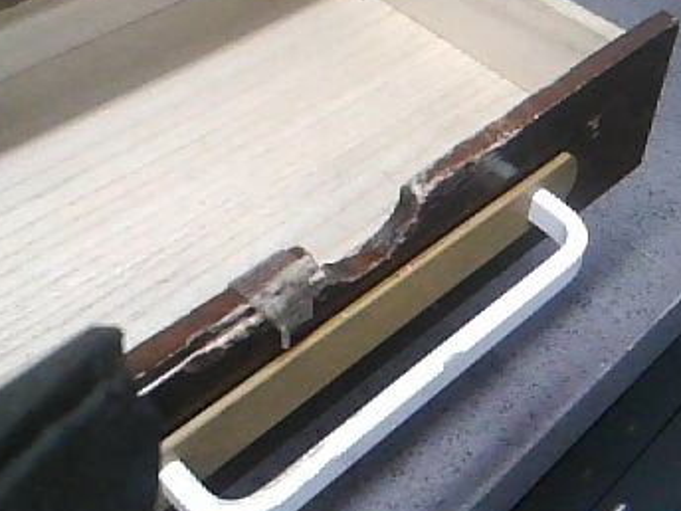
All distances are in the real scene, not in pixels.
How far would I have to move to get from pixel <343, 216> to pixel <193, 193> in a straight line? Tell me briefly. Around 0.063 m, point to point.
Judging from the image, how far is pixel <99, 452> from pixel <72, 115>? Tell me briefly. Somewhere around 0.358 m.
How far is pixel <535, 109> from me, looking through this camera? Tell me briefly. 0.321 m, roughly.
